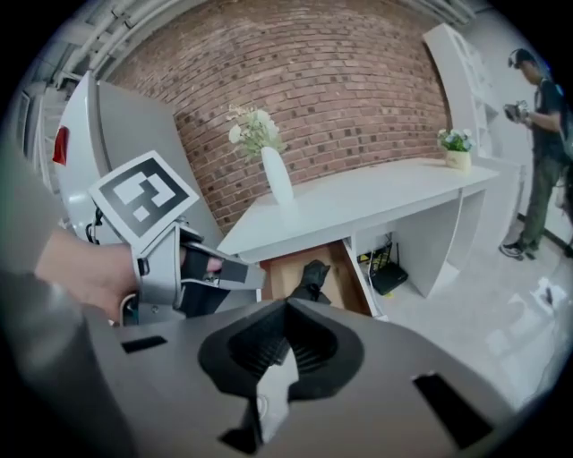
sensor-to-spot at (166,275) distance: 67 millimetres
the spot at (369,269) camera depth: 853 millimetres
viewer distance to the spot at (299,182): 802 millimetres
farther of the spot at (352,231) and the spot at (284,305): the spot at (352,231)
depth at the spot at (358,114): 628 millimetres
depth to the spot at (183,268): 89 millimetres
